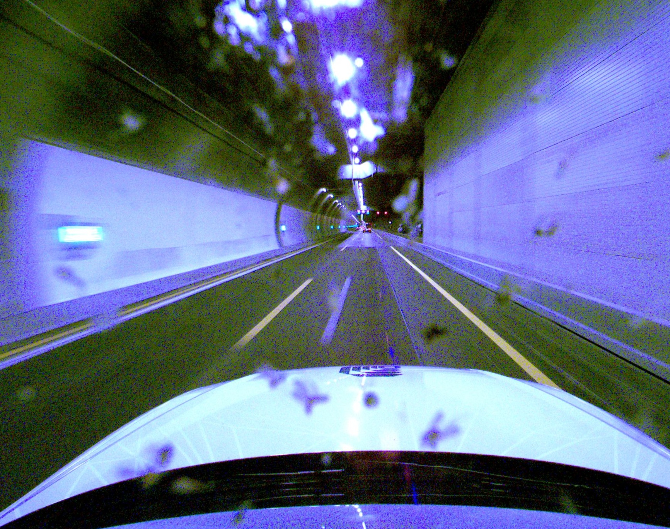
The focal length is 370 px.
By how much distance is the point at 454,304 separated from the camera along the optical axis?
7108 mm

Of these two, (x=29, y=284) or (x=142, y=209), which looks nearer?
(x=29, y=284)

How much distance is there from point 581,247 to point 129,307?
330 inches

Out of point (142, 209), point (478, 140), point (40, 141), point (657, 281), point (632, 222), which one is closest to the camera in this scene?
point (657, 281)

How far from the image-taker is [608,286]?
5474mm

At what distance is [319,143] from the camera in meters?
22.7

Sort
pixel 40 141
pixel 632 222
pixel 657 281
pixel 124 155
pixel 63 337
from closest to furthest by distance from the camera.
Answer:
pixel 657 281, pixel 632 222, pixel 63 337, pixel 40 141, pixel 124 155

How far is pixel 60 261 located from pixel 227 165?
26.8 ft

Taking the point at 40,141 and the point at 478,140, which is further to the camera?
the point at 478,140

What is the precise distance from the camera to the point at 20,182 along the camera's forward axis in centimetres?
702

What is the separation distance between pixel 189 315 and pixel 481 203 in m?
9.06

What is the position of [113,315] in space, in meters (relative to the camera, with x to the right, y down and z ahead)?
(-3.92, 0.86, 7.21)

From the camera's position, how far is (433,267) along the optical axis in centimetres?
1312

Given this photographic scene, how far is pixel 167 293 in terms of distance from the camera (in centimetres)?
902

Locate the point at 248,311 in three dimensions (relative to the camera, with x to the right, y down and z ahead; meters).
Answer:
(-1.54, 0.82, 7.13)

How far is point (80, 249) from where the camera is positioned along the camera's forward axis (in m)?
8.51

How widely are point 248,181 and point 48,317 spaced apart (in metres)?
12.4

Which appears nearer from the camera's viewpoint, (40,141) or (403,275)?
(40,141)

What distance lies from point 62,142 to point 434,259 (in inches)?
507

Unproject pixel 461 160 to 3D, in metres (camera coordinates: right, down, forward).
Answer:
(5.06, -4.06, 14.16)

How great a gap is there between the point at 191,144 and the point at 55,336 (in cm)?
751

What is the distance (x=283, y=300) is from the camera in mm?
8094

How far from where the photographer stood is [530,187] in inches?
317
